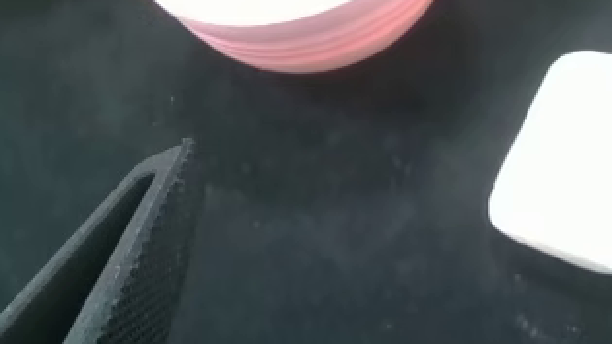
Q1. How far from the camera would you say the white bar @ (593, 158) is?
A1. Its depth is about 22.8 centimetres.

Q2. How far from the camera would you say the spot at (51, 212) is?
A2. Its depth is about 32.4 centimetres.

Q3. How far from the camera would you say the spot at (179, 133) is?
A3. Its depth is about 32.3 centimetres.

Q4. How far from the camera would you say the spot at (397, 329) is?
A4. Its depth is about 24.2 centimetres.

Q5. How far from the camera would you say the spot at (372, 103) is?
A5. Its depth is about 29.6 centimetres.

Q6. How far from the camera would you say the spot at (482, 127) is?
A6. Its depth is about 27.2 centimetres.

